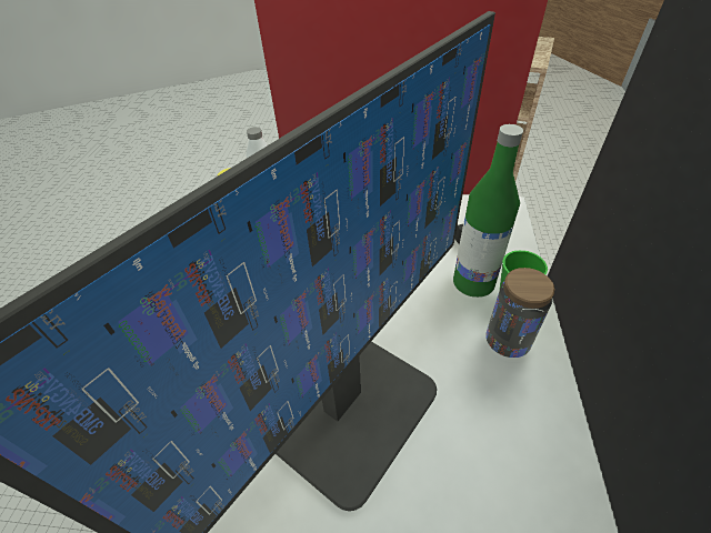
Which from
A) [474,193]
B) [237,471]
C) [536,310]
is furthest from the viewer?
[474,193]

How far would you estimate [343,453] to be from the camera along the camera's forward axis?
56.6 cm

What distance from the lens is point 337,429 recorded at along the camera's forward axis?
0.59 m

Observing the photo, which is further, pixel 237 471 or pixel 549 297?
pixel 549 297

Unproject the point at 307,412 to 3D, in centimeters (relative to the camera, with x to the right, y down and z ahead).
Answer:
(-5.3, 16.1, 47.0)

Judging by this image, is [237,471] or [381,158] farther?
[237,471]

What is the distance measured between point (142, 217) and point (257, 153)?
2.33m

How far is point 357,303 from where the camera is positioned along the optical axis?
0.45 meters

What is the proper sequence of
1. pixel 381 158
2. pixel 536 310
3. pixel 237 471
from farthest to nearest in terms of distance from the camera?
pixel 536 310 > pixel 237 471 > pixel 381 158

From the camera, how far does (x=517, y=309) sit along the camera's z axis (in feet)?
1.92

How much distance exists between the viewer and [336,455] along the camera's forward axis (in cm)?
56.4

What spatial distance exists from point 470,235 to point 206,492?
0.50 meters

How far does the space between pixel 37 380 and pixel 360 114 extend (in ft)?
0.83

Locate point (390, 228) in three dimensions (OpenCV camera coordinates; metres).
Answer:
(0.036, -0.040, 0.442)

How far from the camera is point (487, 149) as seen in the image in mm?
1147

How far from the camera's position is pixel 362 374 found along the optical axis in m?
0.65

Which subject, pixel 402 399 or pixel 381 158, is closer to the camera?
pixel 381 158

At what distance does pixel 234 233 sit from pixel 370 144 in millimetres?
142

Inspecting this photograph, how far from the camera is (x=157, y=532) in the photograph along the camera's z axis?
330mm

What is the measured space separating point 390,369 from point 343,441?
0.13m

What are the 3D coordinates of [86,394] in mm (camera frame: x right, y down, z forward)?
(-140, 67, 222)

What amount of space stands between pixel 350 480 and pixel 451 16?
36.59 inches

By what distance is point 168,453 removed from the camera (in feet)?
0.98
